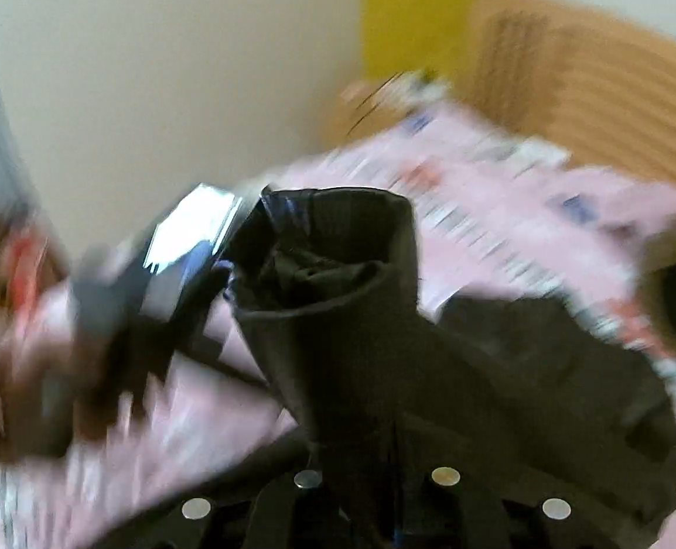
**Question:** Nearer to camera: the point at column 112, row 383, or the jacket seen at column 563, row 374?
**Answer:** point at column 112, row 383

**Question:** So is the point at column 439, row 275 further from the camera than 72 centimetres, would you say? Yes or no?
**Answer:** no

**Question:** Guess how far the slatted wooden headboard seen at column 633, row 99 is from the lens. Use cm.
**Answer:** 66.9

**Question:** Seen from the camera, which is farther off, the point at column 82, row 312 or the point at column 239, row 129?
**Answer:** point at column 239, row 129

